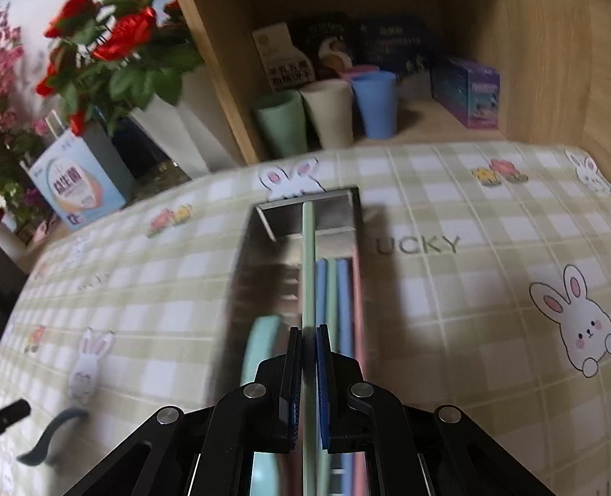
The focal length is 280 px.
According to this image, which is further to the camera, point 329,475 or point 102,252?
point 102,252

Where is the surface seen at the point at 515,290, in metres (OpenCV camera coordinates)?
(0.162, 0.029, 0.168)

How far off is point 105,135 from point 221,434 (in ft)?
2.21

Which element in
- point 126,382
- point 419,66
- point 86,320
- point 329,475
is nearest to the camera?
point 329,475

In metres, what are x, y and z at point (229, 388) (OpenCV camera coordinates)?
(-0.045, 0.081, 0.143)

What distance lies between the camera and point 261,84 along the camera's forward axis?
1.372 ft

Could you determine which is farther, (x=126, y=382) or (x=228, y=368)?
(x=126, y=382)

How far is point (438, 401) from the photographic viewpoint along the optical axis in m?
0.13

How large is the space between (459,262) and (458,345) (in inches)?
2.86

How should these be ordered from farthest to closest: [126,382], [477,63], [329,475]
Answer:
[477,63]
[126,382]
[329,475]

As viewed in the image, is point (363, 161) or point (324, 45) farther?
point (324, 45)

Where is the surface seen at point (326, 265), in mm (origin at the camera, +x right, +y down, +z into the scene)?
(17, 14, 223)

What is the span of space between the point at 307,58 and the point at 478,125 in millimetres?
328

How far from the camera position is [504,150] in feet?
0.97

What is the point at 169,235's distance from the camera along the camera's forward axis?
13.10 inches

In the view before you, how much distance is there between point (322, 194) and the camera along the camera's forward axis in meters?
0.24

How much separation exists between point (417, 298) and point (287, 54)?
475 mm

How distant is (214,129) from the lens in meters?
0.36

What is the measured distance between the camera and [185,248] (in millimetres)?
302

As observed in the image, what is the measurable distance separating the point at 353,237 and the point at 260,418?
19.4cm

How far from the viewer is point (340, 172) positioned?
0.32 m

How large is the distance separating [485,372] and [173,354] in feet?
0.78

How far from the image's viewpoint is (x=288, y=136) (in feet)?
1.24
